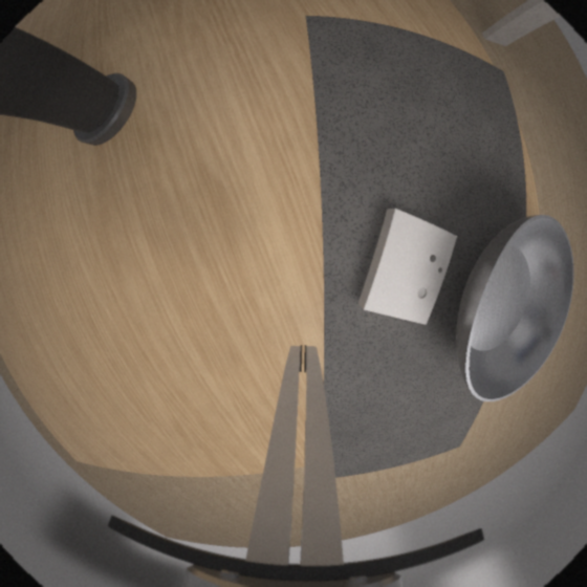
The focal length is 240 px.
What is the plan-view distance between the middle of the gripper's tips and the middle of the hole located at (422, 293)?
approximately 123 mm
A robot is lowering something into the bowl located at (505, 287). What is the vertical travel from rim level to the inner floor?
approximately 61 mm
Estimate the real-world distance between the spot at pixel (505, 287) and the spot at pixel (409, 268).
approximately 168 mm
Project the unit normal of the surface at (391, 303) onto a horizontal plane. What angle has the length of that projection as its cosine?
approximately 90 deg
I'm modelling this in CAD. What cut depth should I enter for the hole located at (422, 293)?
approximately 4 mm
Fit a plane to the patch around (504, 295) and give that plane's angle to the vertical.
approximately 90 deg
